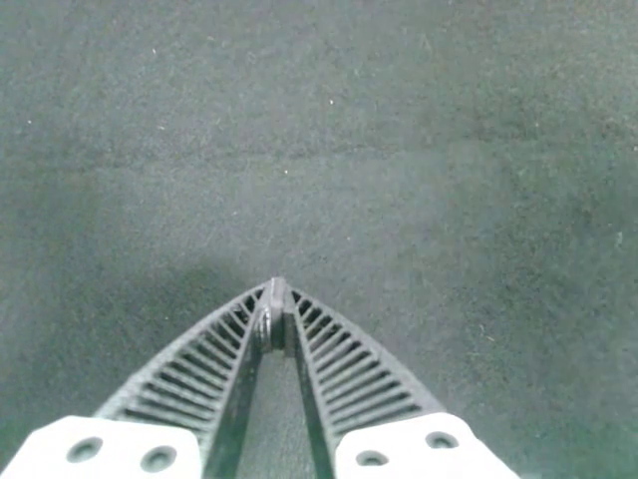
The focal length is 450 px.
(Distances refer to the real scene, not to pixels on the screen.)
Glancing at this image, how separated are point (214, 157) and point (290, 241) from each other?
0.152ft

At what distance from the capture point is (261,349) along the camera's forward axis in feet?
0.377

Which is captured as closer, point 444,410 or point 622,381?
point 444,410

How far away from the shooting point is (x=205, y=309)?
0.517ft

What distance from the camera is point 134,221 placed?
0.556 ft

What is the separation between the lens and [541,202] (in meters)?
0.163

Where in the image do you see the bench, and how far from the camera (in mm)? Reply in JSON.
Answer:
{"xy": [419, 151], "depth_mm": 172}

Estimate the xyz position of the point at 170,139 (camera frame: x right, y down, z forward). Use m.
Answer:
(-0.055, -0.037, 0.180)

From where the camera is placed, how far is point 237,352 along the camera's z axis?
0.324 feet

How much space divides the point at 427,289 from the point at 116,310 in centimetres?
10.8

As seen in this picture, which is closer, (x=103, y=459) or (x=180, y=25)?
(x=103, y=459)

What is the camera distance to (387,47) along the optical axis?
0.188m

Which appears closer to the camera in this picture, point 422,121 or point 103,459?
point 103,459

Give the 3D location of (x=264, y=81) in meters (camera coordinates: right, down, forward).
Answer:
(-0.019, -0.062, 0.186)

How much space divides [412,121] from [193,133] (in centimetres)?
8.6

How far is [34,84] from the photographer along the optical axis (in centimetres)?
19.2

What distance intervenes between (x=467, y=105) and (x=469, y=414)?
11.3cm

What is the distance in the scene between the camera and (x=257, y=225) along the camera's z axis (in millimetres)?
166
